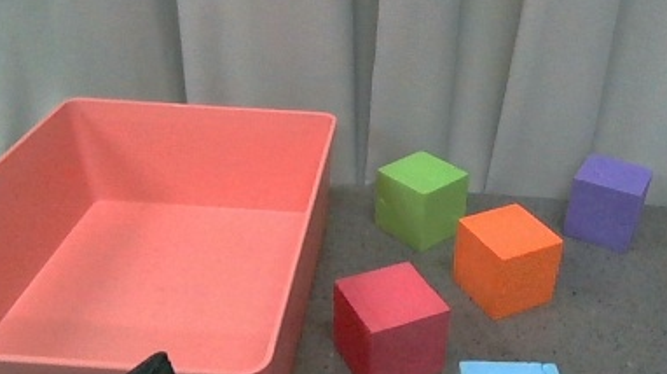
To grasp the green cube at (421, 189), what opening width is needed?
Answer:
83 millimetres
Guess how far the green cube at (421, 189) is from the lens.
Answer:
614 millimetres
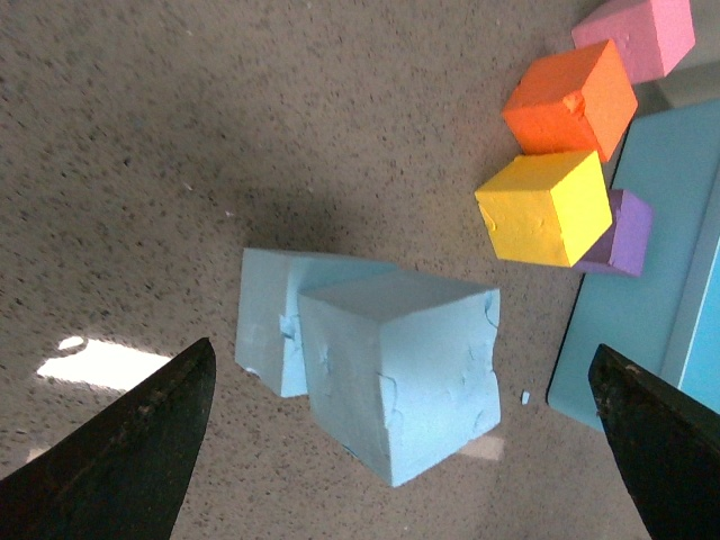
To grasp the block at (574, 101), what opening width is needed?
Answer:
89 millimetres
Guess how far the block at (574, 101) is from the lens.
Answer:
297 millimetres
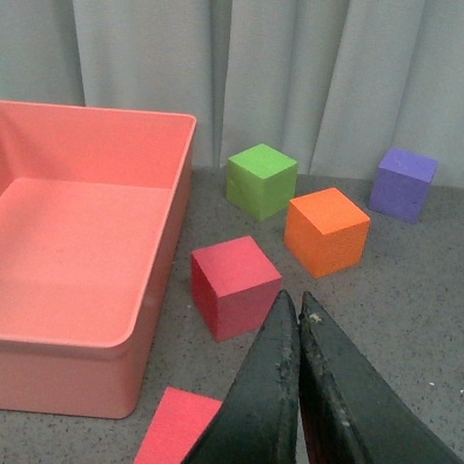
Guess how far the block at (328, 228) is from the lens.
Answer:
462 millimetres
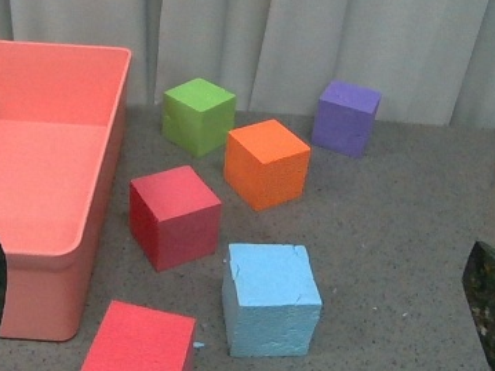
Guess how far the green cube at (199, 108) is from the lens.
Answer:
614 millimetres
